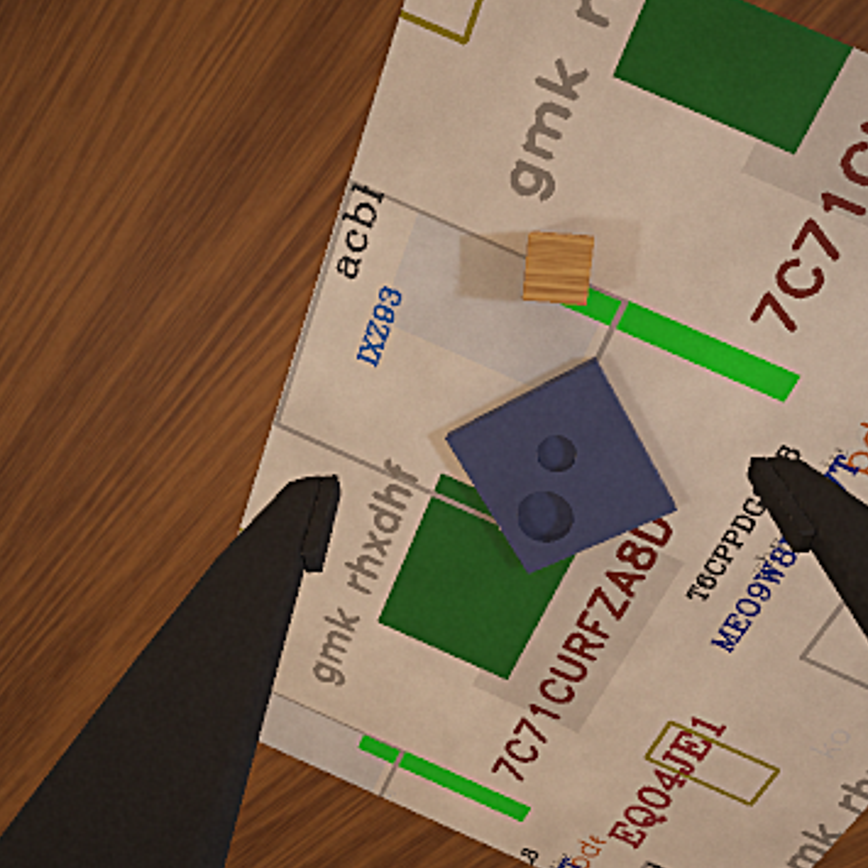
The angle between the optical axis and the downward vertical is 23 deg.
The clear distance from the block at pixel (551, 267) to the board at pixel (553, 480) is 3cm.
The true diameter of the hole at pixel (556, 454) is 2cm.
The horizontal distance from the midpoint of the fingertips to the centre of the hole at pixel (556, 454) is 7cm.
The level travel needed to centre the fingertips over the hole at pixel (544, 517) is 10cm.
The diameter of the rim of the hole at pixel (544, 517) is 3cm.
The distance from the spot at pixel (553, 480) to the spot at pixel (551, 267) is 10cm.
